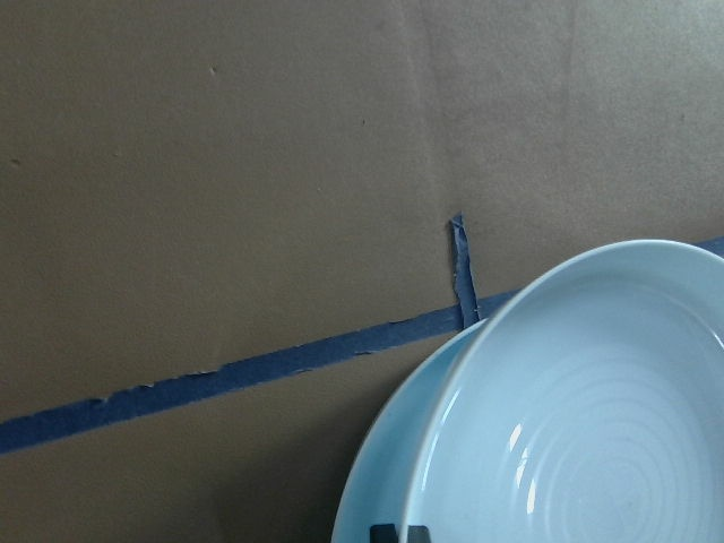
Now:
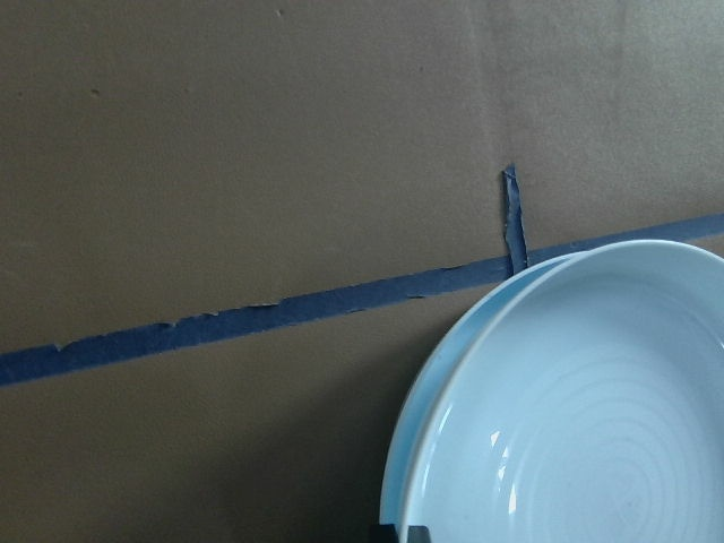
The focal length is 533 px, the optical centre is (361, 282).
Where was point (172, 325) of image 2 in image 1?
[104, 400]
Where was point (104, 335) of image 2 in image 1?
[33, 415]
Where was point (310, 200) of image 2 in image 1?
[250, 261]
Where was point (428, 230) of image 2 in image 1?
[374, 285]
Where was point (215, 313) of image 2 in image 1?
[151, 385]
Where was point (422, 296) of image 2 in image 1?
[370, 353]
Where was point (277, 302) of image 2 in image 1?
[217, 369]
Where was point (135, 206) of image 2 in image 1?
[63, 278]
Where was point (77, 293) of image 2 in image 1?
[2, 372]
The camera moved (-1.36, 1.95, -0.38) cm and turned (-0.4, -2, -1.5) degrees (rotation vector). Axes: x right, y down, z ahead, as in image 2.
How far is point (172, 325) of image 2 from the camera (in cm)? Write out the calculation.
Match in image 1: (104, 400)
Lens distortion: small
Corrected for the turn = (104, 400) rotated by (0.4, 2, 1.5) degrees = (124, 388)
Parallax in y = 388 - 325 = 63 px
Pixels from centre = 388 - 282 = 106 px
Depth = (focal length * move down - pixels from centre * move ahead) / parallax = (533 * 1.95 - 106 * (-0.38)) / 63 = (1039.35 - (-40.28)) / 63 = 1079.63 / 63 = 17.1 cm
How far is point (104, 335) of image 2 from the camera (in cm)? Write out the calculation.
Match in image 1: (33, 415)
Lens distortion: small
Corrected for the turn = (33, 415) rotated by (0.4, 2, 1.5) degrees = (55, 400)
Parallax in y = 400 - 335 = 65 px
Pixels from centre = 400 - 282 = 118 px
Depth = (focal length * move down - pixels from centre * move ahead) / parallax = (533 * 1.95 - 118 * (-0.38)) / 65 = (1039.35 - (-44.84)) / 65 = 1084.19 / 65 = 16.7 cm
